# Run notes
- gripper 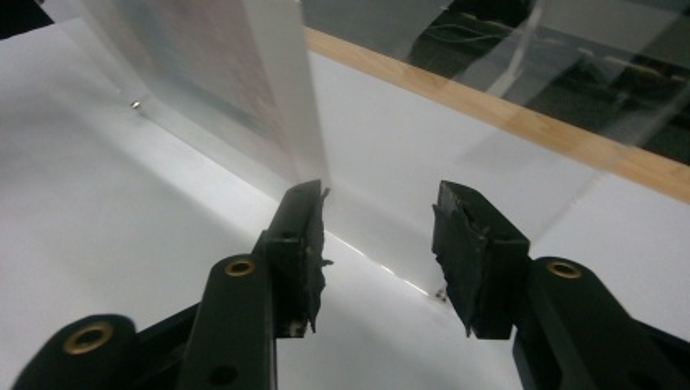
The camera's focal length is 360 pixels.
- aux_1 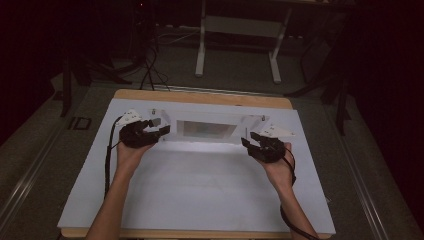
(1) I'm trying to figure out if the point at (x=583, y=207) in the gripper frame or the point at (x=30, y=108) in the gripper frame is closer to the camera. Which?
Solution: The point at (x=583, y=207) in the gripper frame
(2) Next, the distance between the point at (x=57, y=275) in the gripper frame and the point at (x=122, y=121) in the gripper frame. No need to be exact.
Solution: 160 mm
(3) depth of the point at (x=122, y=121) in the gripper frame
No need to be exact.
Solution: 328 mm
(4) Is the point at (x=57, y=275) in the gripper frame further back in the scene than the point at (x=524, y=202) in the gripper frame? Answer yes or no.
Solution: No
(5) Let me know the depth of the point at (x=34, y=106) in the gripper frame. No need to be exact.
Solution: 336 mm
